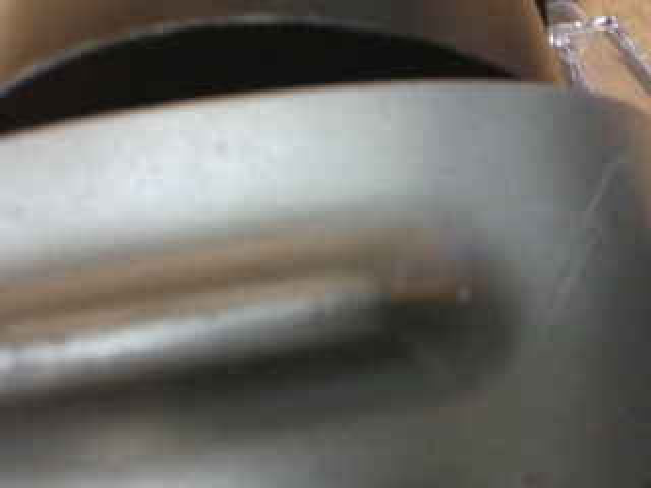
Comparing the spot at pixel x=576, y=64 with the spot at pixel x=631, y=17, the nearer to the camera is the spot at pixel x=576, y=64.
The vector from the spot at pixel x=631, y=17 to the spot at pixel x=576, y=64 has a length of 21.1 cm.
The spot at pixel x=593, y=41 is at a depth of 25.2 cm.
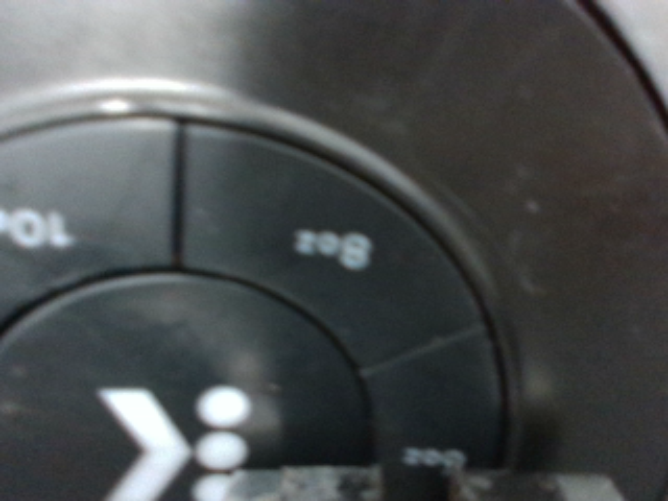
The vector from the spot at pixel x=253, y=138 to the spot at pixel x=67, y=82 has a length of 1.4 cm.
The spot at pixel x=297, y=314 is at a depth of 5.8 cm.
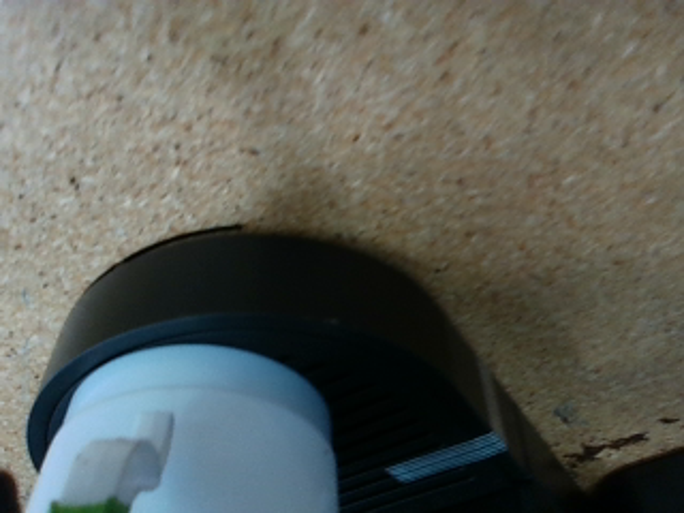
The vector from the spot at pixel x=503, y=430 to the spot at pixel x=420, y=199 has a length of 7.1 cm.
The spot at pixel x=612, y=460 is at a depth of 24.0 cm.
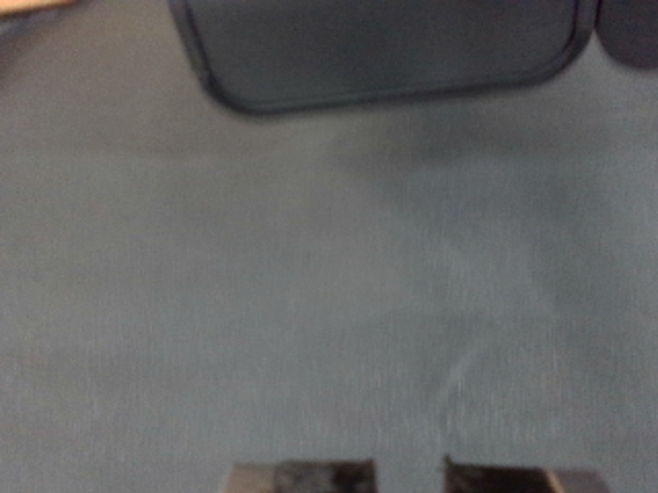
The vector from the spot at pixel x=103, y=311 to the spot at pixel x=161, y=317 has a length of 2.9 cm.
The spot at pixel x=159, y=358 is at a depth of 28.0 cm.
